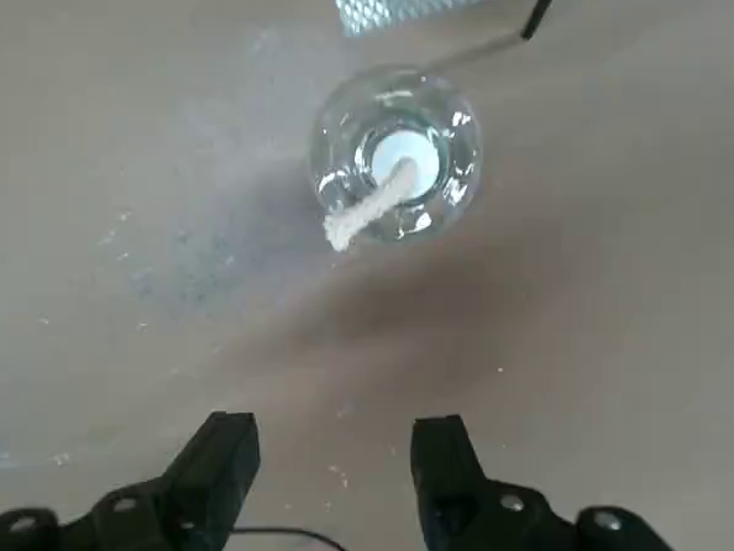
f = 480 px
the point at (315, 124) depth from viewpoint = 25.0 centimetres
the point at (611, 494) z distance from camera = 30.9 centimetres
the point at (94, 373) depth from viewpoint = 28.6 centimetres
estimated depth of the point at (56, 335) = 28.0 centimetres
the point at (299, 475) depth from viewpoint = 30.4 centimetres
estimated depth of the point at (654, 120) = 25.2 centimetres
